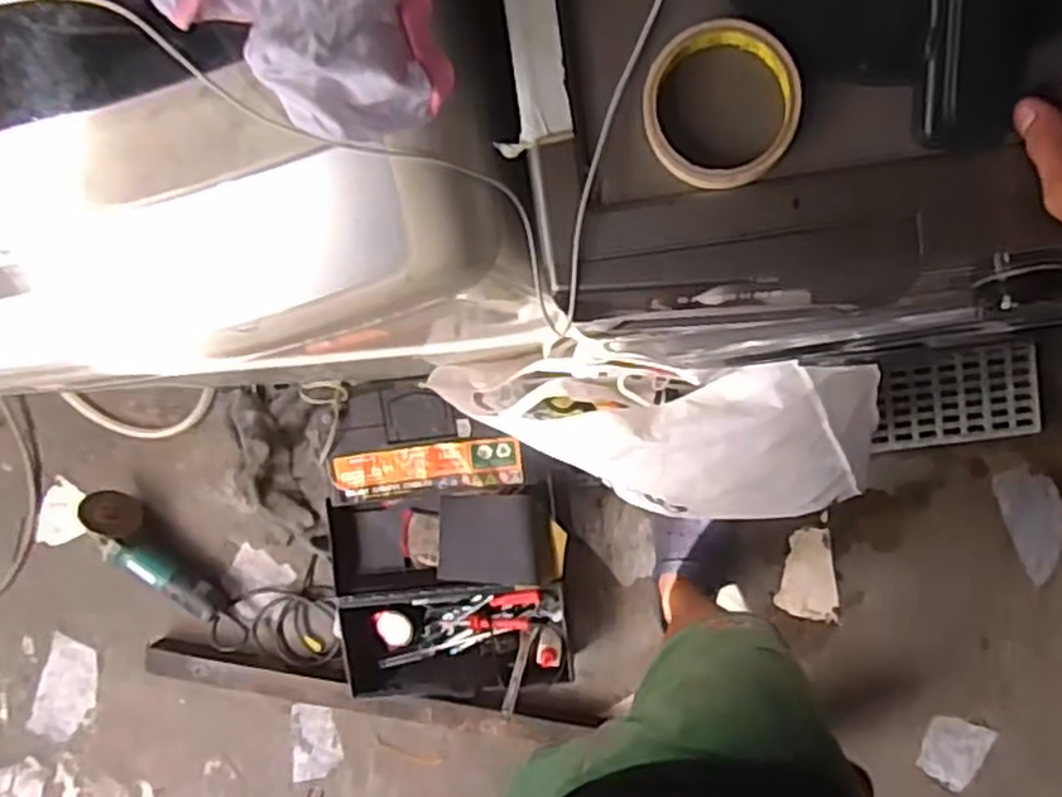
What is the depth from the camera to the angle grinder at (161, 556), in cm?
145.1
